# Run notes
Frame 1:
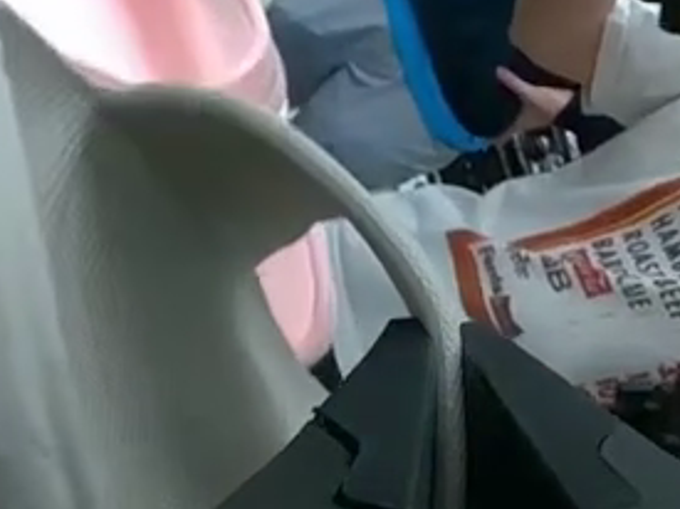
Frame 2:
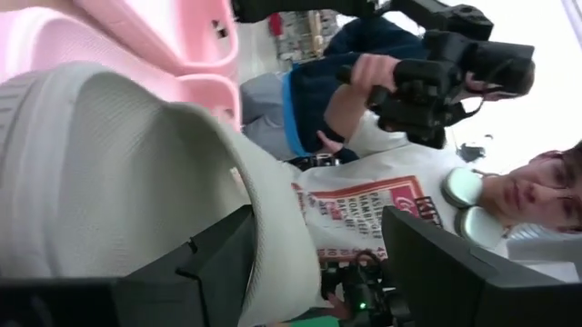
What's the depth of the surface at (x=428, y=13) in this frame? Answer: 525 mm
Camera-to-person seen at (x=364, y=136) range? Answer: 794 mm
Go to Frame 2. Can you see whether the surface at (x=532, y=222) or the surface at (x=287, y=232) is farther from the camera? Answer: the surface at (x=532, y=222)
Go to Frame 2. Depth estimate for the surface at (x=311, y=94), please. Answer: 1197 mm
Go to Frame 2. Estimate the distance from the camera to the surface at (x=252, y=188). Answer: 100 mm
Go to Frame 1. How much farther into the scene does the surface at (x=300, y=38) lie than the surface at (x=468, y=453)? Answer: 1201 mm
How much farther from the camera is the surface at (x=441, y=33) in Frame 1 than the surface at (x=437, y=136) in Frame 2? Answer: 753 mm
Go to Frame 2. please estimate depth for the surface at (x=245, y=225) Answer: 89 mm
